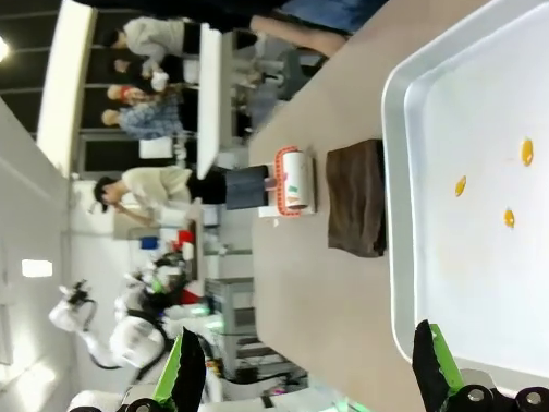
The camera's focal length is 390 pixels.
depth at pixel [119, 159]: 5504 mm
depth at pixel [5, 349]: 2830 mm
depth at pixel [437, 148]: 426 mm
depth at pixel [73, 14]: 5255 mm
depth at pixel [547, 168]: 281 mm
